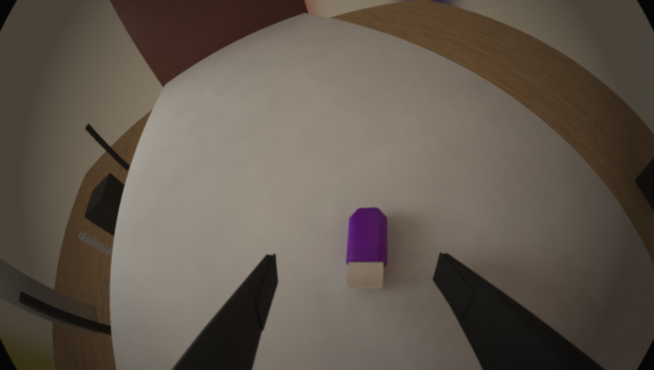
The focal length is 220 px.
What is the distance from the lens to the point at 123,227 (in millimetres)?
200

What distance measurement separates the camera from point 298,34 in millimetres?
415

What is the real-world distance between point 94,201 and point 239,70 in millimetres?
1334

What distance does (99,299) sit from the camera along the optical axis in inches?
43.62

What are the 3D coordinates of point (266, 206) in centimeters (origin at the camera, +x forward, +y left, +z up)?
(16.6, 4.6, -1.6)

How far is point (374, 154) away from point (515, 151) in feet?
0.408

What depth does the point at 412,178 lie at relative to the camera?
0.151 m

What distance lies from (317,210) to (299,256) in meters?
0.034

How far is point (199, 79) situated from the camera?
41.5cm

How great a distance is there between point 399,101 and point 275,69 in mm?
213

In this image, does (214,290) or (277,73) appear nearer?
(214,290)

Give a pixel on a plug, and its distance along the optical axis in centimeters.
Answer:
(367, 248), 11.4 centimeters

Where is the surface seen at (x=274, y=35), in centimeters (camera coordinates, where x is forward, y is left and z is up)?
(45.9, 12.8, 36.8)

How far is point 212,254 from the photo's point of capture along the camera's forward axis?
0.498 feet

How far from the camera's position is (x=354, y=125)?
0.640 feet

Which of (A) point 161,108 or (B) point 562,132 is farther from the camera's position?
(B) point 562,132

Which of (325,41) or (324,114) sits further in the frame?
(325,41)

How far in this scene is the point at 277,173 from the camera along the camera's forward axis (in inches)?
7.21
